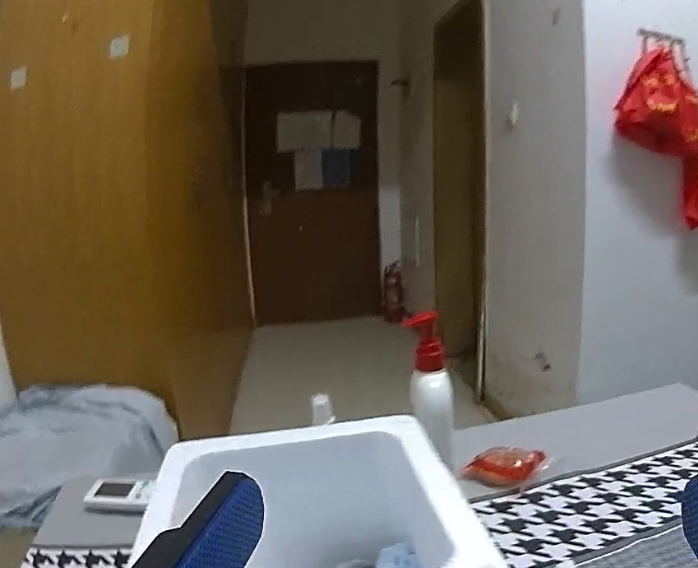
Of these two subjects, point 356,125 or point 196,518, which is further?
point 356,125

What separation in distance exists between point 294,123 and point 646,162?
2910 mm

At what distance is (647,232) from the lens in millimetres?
1408

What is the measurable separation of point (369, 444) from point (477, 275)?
2406 mm

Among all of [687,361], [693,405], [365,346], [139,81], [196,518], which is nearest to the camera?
[196,518]

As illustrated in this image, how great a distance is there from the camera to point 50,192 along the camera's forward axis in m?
1.312

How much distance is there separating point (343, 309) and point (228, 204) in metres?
1.425

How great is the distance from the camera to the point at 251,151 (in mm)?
3803

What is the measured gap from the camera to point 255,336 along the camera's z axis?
3.835 metres

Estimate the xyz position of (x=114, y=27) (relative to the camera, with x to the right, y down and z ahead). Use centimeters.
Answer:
(-73.2, -74.5, 124.4)

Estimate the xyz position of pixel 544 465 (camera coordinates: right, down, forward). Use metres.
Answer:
(0.210, 0.200, 0.501)

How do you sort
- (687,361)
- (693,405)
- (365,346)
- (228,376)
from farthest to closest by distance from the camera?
(365,346) → (228,376) → (687,361) → (693,405)

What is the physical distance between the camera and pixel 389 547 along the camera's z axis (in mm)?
315

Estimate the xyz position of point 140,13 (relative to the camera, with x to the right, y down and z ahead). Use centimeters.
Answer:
(-65.1, -77.9, 124.6)

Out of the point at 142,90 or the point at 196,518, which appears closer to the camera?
the point at 196,518

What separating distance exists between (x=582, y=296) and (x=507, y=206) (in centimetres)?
63.6

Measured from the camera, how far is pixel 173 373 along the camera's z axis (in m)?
1.511

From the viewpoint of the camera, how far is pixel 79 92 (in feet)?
4.162

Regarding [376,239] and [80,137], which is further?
[376,239]

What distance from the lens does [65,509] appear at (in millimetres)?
501

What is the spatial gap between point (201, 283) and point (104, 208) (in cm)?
81.7

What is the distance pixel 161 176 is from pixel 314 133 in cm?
246.5

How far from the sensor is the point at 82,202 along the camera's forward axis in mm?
1332
